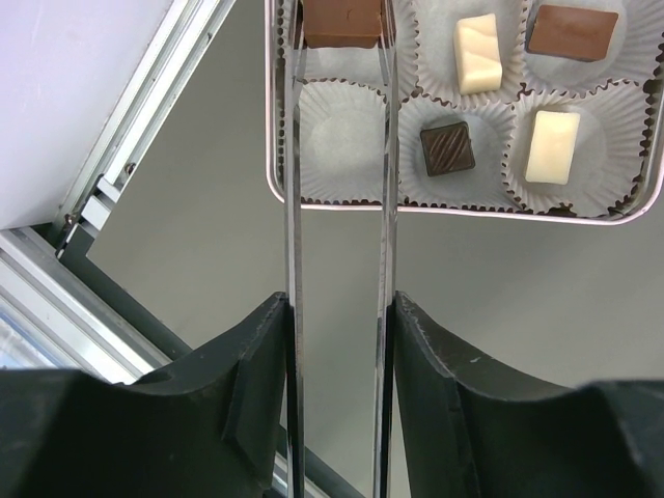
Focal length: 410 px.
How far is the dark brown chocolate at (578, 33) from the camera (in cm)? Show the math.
Real size ≈ 3.5 cm
Opposite edges: (534, 28), (610, 38)
Size in pixels = √((610 − 534)² + (38 − 28)²) = 77 px
Depth = focal length × real size ÷ size in pixels = 410 × 3.5 ÷ 77 = 18.6 cm
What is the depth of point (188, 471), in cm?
6.0
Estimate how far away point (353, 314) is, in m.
0.279
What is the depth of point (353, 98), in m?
0.221
